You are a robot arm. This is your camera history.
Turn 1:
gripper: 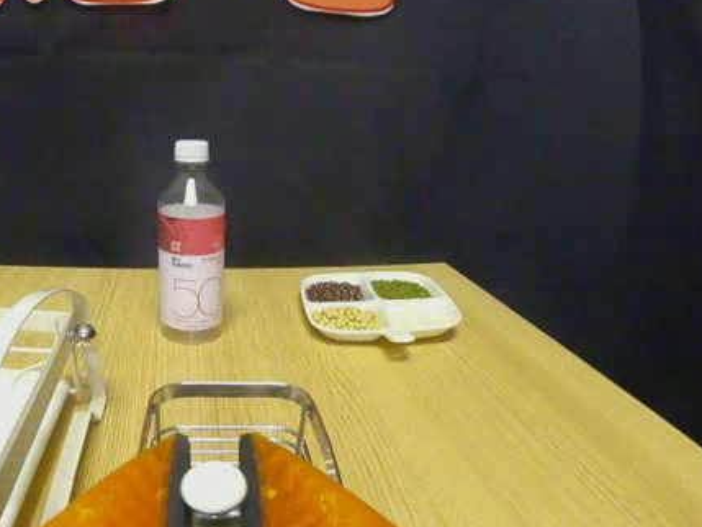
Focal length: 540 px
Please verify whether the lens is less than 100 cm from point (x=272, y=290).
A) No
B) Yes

B

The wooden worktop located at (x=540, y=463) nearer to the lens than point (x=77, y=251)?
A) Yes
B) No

A

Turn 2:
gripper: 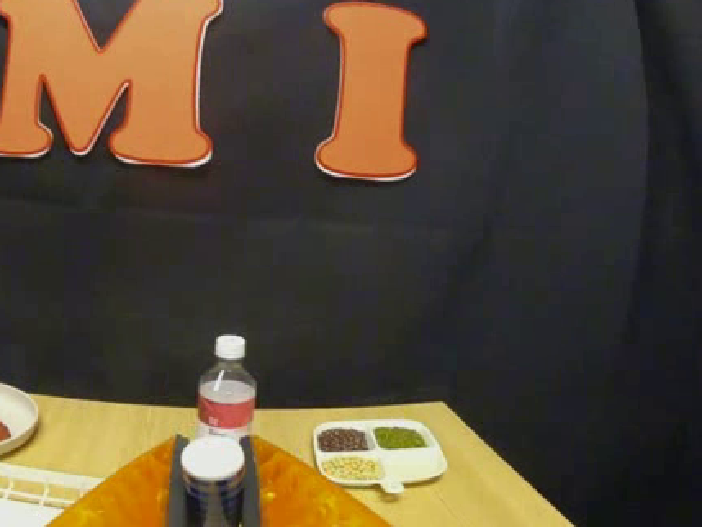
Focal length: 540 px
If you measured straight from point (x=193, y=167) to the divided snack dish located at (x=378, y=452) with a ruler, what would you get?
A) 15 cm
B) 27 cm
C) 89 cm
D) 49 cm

D

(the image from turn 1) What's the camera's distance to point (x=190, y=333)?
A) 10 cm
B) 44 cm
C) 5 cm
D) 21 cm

B

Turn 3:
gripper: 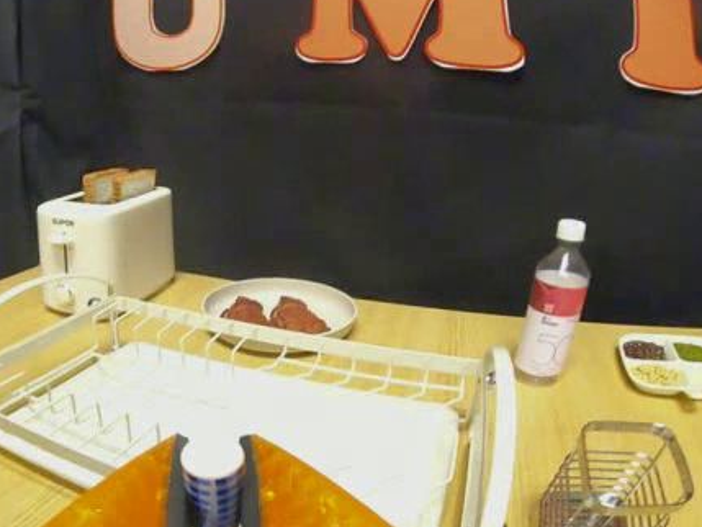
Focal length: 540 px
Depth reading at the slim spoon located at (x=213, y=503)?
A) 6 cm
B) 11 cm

B

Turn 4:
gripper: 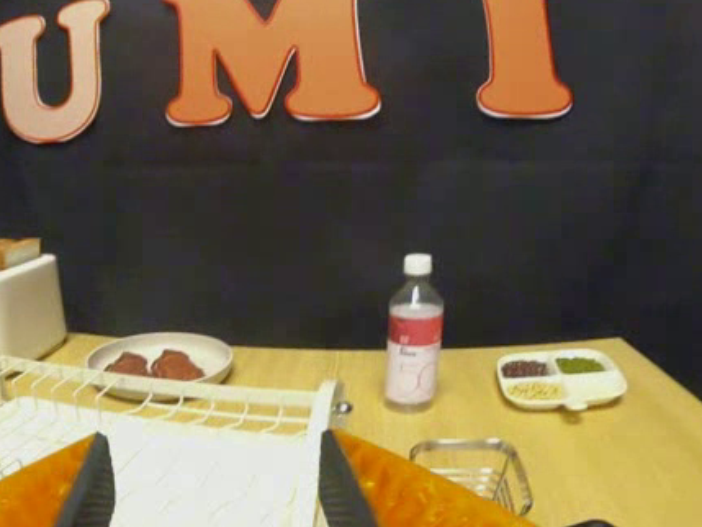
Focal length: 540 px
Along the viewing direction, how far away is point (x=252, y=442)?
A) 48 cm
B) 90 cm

A

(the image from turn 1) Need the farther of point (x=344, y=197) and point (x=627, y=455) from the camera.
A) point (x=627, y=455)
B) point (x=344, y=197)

B

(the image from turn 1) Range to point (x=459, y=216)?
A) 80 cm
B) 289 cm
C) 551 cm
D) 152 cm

A

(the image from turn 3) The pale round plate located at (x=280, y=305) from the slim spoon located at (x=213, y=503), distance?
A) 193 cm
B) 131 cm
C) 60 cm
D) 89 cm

C

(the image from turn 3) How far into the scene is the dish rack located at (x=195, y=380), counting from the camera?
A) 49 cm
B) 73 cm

A

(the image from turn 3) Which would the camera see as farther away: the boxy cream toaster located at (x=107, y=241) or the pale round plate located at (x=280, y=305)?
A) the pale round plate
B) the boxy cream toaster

A

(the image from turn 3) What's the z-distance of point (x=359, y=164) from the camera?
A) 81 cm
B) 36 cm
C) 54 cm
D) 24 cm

A

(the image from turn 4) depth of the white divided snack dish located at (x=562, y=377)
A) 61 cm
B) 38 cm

A

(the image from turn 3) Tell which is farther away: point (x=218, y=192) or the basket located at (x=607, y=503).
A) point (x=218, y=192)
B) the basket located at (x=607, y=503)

A

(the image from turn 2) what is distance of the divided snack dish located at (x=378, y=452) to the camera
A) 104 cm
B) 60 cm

B

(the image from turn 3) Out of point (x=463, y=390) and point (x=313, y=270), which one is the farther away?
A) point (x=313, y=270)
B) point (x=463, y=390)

A

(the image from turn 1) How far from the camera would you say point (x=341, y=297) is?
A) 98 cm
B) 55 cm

B

